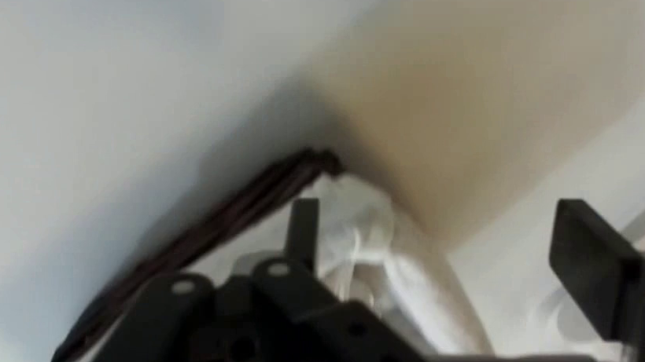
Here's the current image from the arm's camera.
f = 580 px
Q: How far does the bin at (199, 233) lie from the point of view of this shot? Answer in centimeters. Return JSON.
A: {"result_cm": 26}
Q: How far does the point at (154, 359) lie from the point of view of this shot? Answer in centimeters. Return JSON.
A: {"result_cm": 10}
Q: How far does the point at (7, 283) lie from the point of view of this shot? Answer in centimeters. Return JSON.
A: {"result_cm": 27}
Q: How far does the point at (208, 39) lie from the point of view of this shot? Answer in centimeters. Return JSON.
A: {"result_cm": 24}
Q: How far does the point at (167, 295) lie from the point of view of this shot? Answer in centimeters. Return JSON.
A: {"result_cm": 11}
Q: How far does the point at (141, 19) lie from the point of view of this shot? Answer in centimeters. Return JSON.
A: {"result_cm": 23}
